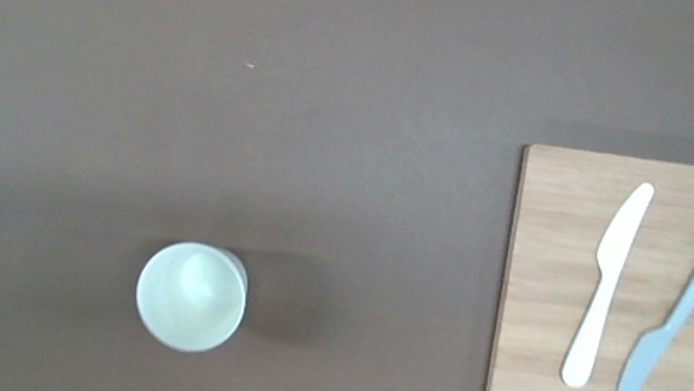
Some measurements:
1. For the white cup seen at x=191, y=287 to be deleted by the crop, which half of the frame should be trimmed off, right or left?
left
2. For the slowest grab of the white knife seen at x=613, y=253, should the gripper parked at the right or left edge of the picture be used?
left
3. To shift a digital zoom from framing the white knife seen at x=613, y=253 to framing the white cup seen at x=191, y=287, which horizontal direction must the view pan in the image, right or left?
left
